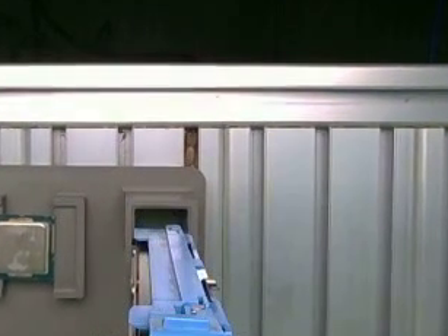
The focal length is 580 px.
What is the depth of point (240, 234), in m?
0.352
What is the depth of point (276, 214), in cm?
35.2
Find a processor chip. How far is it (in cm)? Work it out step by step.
Pixel: (21, 238)
Endpoints: (21, 216), (21, 278)
Apparent size = 278 - 216 = 62 px
Real size ≈ 3.5 cm
Distance = focal length × real size / apparent size = 580 × 3.5 / 62 = 32.7 cm
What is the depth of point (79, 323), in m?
0.340
